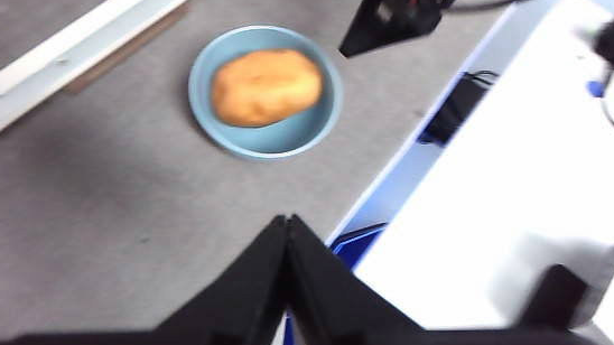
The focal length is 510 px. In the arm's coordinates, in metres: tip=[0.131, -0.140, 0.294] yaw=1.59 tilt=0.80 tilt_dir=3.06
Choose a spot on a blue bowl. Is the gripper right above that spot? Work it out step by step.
Blue bowl: pixel (257, 146)
Going straight down, the gripper lands at: (249, 333)
Gap right in the image ≈ 0.003 m
Gap up in the image ≈ 0.150 m
Image right, in the arm's axes = (cos(yaw), sin(yaw)) = (cos(1.59), sin(1.59)) = (-0.019, 1.000)
Image up, in the arm's axes = (-sin(yaw), cos(yaw)) = (-1.000, -0.019)
Move = gap right × image right + gap up × image up = 0.003 × (-0.019, 1.000) + 0.150 × (-1.000, -0.019) = (-0.150, 0.000) m
New position = tip + move = (0.131, -0.140) + (-0.150, 0.000) = (-0.019, -0.140) m
Length of the move = √((-0.150)² + 0.000²) = 0.150 m
Lined up (within 0.02 m)? 0.150 ≥ 0.02, so no
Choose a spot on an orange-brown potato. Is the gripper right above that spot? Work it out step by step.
Orange-brown potato: pixel (264, 87)
Going straight down, the gripper lands at: (249, 333)
Gap right in the image ≈ 0.006 m
Gap up in the image ≈ 0.180 m
Image right, in the arm's axes = (cos(yaw), sin(yaw)) = (cos(1.59), sin(1.59)) = (-0.019, 1.000)
Image up, in the arm's axes = (-sin(yaw), cos(yaw)) = (-1.000, -0.019)
Move = gap right × image right + gap up × image up = 0.006 × (-0.019, 1.000) + 0.180 × (-1.000, -0.019) = (-0.180, 0.003) m
New position = tip + move = (0.131, -0.140) + (-0.180, 0.003) = (-0.049, -0.137) m
Length of the move = √((-0.180)² + 0.003²) = 0.180 m
Lined up (within 0.02 m)? 0.180 ≥ 0.02, so no
